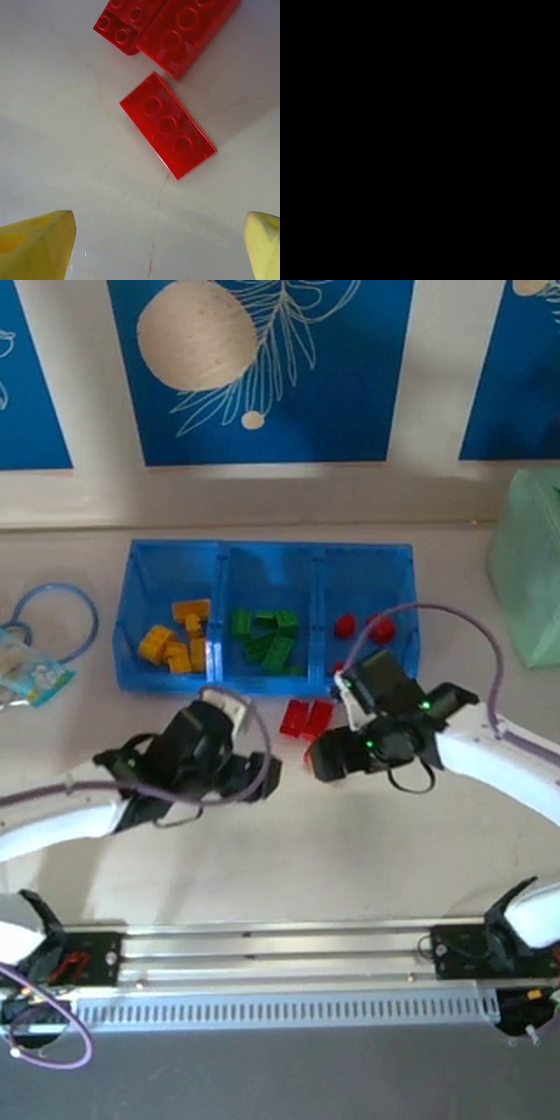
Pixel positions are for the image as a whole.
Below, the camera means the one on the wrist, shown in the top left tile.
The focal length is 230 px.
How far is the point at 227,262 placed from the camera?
0.16m

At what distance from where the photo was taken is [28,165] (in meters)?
0.21

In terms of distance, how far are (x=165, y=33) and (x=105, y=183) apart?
0.391 feet

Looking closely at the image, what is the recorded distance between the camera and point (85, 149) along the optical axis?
0.624 feet

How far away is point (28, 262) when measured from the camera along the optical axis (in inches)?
2.57

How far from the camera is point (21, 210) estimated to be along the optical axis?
0.717 ft

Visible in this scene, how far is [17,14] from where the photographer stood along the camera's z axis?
200 millimetres

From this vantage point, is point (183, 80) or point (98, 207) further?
point (98, 207)

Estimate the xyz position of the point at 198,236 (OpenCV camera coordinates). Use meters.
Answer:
(0.043, 0.071, 0.165)

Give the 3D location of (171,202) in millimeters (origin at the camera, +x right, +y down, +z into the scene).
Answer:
(24, 46, 170)

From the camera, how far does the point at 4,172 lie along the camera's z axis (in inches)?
8.71

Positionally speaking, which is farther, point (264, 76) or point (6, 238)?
point (264, 76)

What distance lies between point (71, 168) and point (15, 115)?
0.07 meters

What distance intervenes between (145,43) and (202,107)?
2.22 inches

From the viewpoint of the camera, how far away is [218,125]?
0.505 feet

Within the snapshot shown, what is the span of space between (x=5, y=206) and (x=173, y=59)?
20.4cm

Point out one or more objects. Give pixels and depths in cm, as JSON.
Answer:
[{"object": "single brick", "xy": [168, 123], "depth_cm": 14.4}, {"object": "reds", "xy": [170, 24], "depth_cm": 13.7}]

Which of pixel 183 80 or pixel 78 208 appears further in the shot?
pixel 78 208
